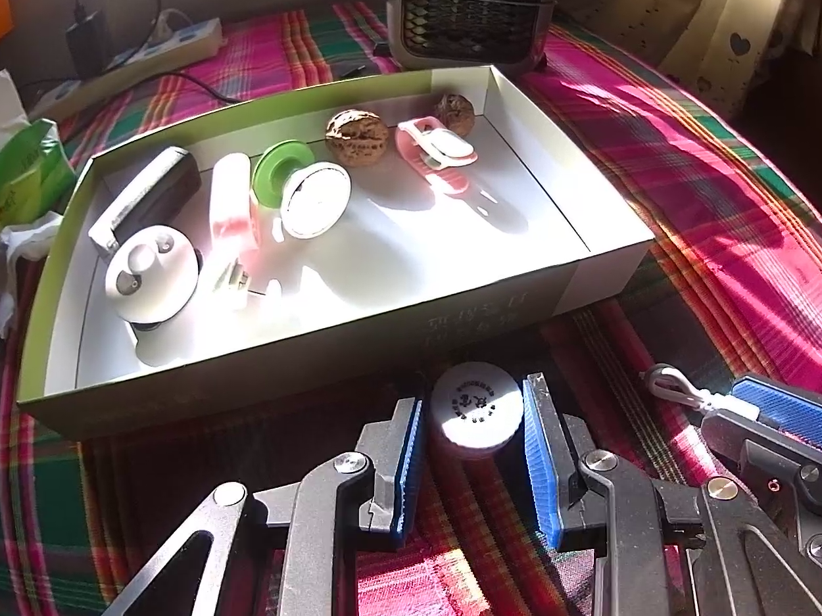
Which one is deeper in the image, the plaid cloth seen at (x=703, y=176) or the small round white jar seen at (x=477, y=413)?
the plaid cloth
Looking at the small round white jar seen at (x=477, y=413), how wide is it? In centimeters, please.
2.6cm
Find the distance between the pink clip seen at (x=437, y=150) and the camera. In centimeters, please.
18.1cm
